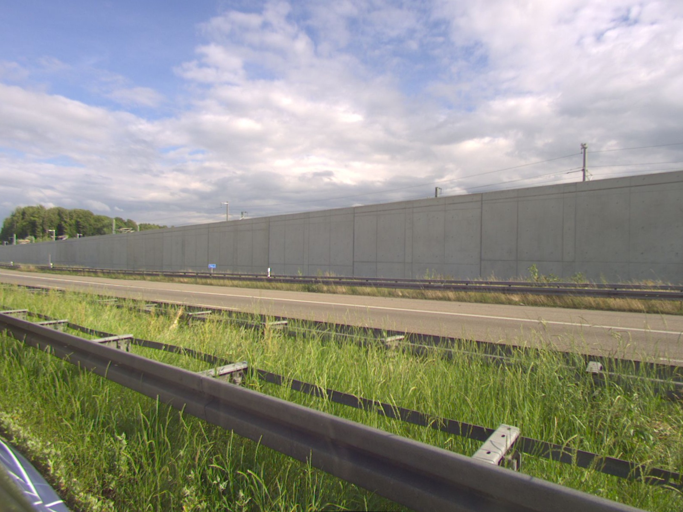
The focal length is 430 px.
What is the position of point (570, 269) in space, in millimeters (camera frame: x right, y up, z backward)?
(11977, -655, -21832)

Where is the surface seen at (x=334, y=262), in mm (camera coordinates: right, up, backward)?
(-525, -493, -32951)

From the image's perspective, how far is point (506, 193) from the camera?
2416cm

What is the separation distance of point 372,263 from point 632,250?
1590 cm

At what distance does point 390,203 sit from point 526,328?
19672 mm

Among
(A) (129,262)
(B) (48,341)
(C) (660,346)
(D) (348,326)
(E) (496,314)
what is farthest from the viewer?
(A) (129,262)

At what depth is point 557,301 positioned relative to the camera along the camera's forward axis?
17009 millimetres

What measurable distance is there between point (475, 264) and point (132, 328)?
2161cm

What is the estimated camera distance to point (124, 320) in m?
7.32

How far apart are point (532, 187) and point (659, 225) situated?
6.20 m

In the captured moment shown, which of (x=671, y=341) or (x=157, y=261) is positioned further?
(x=157, y=261)

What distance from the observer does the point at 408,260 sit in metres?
28.5

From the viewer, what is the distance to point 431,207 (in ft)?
89.7

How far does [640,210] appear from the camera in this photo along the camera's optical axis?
19804 mm

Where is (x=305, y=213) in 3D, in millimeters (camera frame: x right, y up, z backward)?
(-2907, 3404, -35233)

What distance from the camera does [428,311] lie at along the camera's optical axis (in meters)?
14.7

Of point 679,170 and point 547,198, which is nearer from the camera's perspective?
point 679,170

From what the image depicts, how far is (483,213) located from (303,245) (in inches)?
615

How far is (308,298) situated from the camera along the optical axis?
20794 millimetres

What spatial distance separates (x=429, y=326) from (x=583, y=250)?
1487cm

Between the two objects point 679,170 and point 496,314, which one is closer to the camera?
point 496,314

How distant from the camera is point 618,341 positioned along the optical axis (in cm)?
848

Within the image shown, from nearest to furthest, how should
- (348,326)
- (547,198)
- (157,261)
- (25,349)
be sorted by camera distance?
(25,349), (348,326), (547,198), (157,261)
